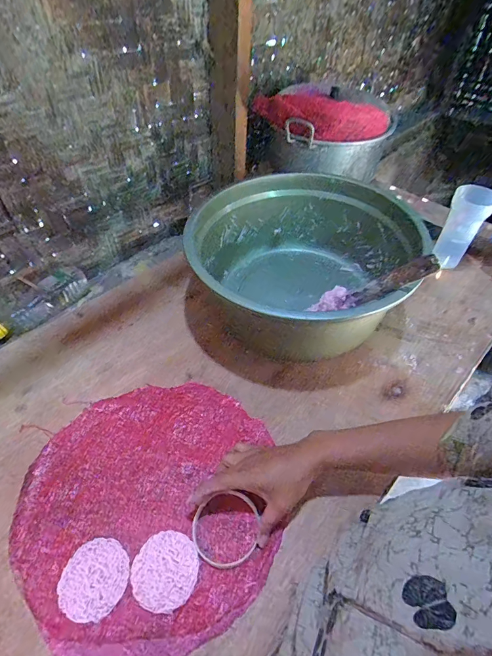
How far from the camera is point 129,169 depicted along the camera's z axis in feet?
2.902

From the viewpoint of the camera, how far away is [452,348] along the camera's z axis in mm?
698

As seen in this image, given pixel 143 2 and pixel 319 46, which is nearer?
pixel 143 2

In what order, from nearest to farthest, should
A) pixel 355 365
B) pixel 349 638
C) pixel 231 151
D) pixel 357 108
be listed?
pixel 349 638 < pixel 355 365 < pixel 357 108 < pixel 231 151

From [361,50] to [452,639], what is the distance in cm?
140.7

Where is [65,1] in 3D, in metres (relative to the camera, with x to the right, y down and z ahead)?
(-0.301, -0.543, 0.616)

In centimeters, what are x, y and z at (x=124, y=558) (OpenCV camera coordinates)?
(-15.0, 28.3, 45.5)

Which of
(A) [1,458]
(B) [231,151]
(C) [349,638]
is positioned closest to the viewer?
(C) [349,638]

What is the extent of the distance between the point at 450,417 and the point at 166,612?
1.344 ft

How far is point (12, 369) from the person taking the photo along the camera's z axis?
0.645 metres

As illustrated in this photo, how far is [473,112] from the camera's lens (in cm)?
171.6

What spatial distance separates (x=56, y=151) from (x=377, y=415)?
0.787 m

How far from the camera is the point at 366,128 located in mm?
853

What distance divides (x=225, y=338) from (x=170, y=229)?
50.2cm

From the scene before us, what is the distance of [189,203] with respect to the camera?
3.472 ft

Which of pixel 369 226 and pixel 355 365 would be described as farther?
pixel 369 226

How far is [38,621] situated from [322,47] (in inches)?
52.36

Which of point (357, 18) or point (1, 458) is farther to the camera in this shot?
point (357, 18)

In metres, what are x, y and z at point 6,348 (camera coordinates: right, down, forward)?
(-0.437, 0.037, 0.677)

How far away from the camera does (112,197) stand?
88.6 centimetres

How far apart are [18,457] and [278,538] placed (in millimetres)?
392

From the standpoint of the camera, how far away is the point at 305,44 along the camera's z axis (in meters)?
0.992

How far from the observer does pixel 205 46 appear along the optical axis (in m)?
0.810
